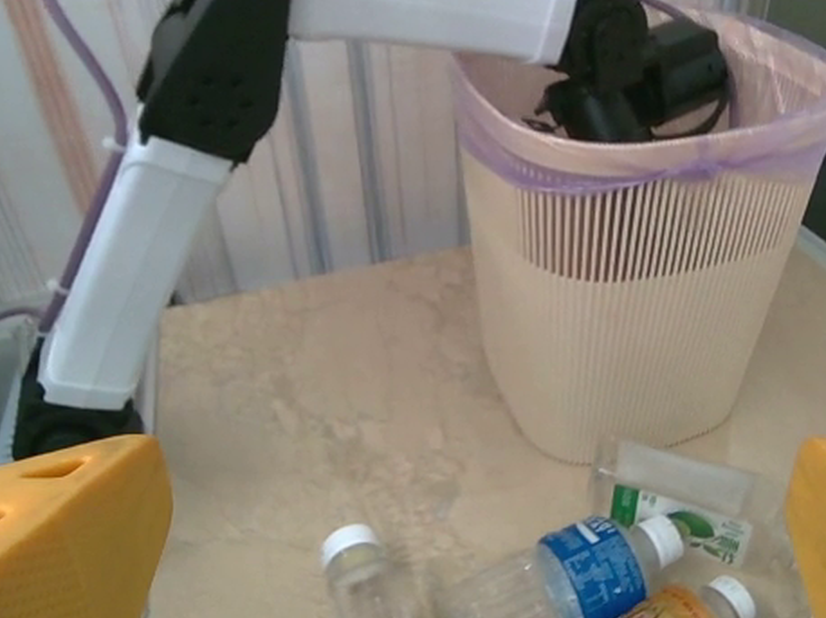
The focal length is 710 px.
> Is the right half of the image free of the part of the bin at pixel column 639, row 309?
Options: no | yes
no
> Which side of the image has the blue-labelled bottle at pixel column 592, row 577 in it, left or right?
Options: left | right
right
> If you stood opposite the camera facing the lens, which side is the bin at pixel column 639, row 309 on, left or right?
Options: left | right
left
